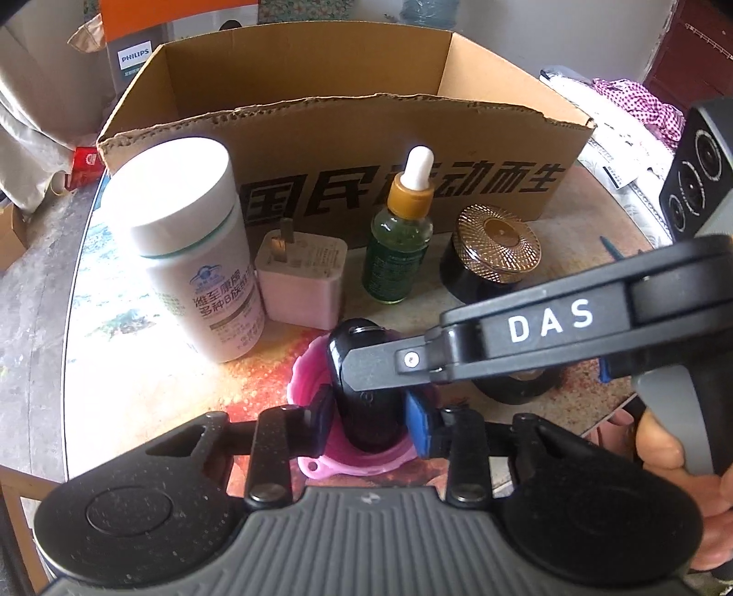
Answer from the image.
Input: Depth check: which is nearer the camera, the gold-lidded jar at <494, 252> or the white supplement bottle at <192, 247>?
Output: The white supplement bottle.
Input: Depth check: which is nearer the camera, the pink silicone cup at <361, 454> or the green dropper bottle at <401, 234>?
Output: The pink silicone cup.
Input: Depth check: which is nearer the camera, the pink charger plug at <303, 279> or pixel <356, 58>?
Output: The pink charger plug at <303, 279>.
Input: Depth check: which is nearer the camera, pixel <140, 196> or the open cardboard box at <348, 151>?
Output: Pixel <140, 196>.
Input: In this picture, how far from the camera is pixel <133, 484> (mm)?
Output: Approximately 52 mm.
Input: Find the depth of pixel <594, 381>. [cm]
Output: Approximately 20.7 cm.
